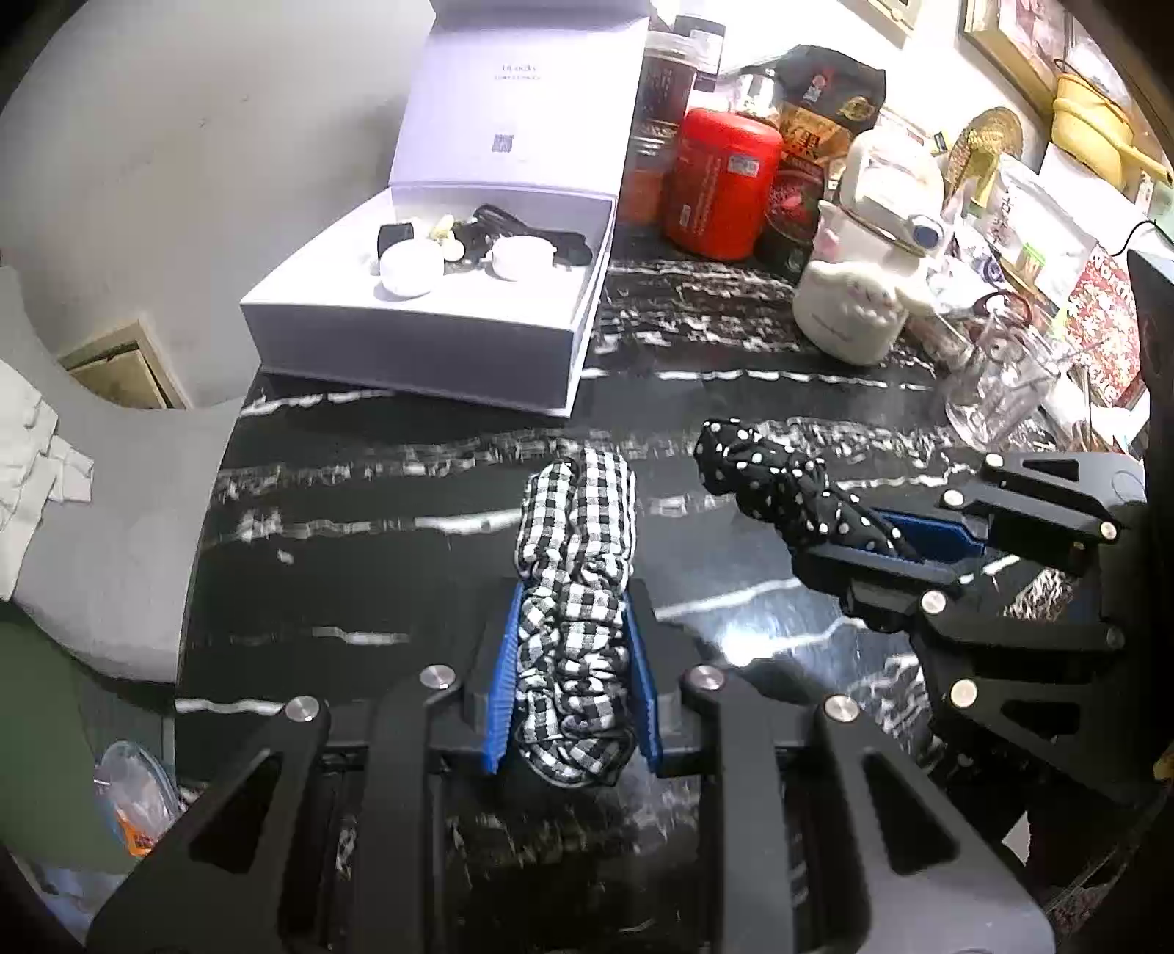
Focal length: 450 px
Checking the black-and-white checked scrunchie at (577,538) against the white box at (569,157), the farther from the camera turns out to be the white box.
The depth of the red container is thirty-two centimetres.
A straight line from the black-and-white checked scrunchie at (577,538) to the white box at (569,157) would be thirty-seven centimetres long.
